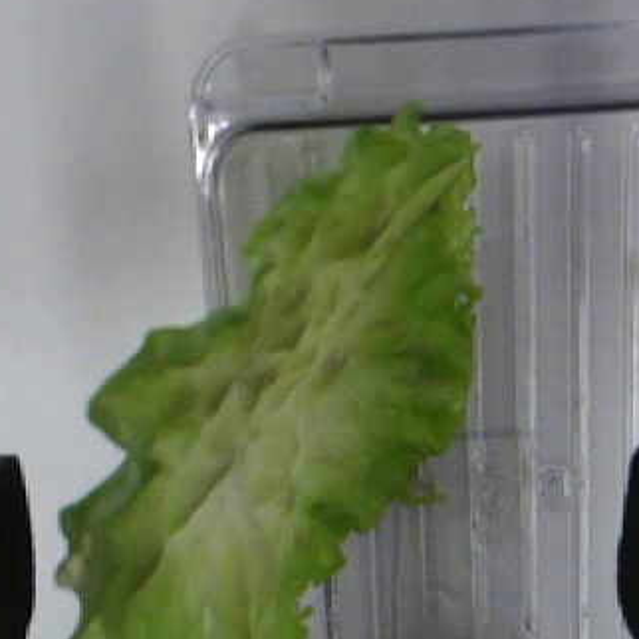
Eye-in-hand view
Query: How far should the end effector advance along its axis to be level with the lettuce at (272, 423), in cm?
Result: 3.6
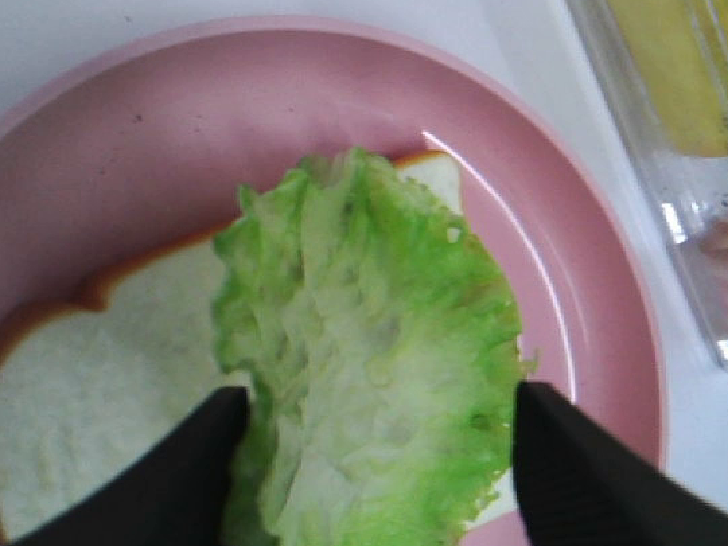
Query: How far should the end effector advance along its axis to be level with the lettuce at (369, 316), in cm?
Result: 4.2
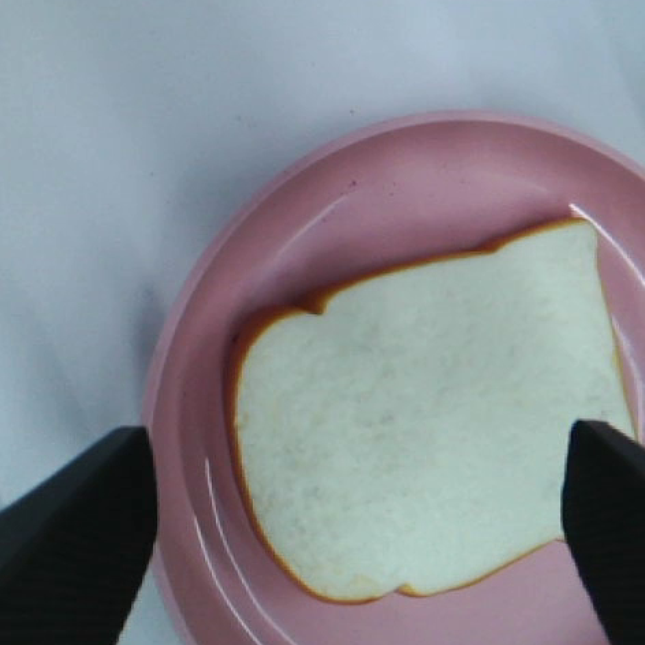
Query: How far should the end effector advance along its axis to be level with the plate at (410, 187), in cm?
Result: 12.5
